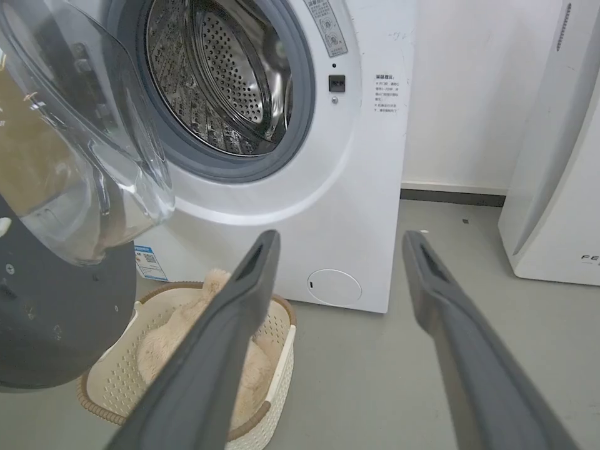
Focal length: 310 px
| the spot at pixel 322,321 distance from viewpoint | 668 mm. |
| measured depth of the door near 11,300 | 199 mm. |
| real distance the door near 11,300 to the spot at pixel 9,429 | 596 mm. |
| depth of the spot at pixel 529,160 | 619 mm. |
